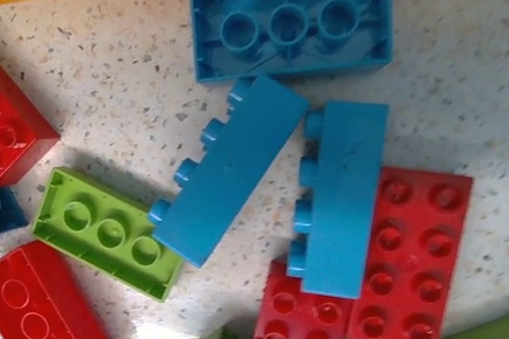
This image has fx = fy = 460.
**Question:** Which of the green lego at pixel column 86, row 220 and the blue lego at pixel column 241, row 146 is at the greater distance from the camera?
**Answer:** green lego

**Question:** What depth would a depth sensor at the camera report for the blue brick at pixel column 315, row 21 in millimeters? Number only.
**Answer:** 150

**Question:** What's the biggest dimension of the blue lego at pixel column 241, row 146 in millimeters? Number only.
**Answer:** 63

